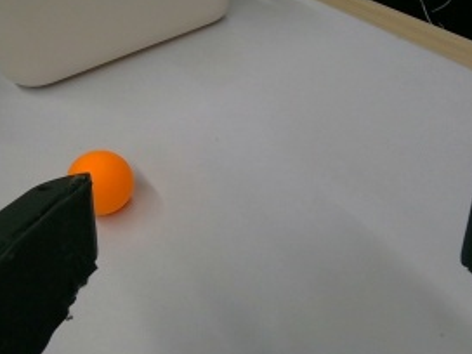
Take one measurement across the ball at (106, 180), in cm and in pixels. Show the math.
Physical span ≈ 4.1 cm
Endpoints: (86, 151), (124, 207)
Apparent span = √((124 - 86)² + (207 - 151)²) = 68 px
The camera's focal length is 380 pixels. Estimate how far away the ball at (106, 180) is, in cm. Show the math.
Distance = focal length × physical span / apparent span = 380 × 4.1 / 68 = 22.9 cm
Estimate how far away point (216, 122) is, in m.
0.30
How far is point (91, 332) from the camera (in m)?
0.19
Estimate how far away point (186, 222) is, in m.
0.24
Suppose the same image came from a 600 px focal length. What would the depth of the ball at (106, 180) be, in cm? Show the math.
Distance = focal length × physical span / apparent span = 600 × 4.1 / 68 = 36.2 cm
